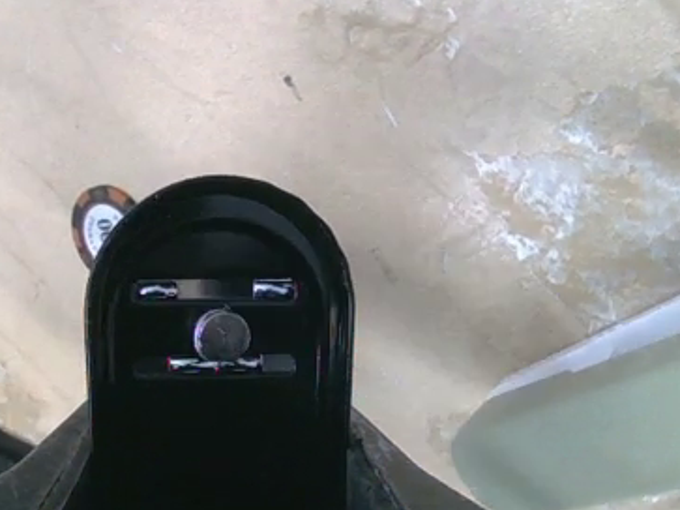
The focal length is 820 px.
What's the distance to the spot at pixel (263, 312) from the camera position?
Roughly 10.3 centimeters.
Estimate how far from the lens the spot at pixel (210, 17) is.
It's about 25.7 centimeters away.
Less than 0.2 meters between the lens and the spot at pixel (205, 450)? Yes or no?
Yes
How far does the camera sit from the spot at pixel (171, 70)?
Approximately 27.0 centimeters.
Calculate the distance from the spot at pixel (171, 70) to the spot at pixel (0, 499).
roughly 20.2 centimeters
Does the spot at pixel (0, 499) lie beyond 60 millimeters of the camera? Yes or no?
Yes
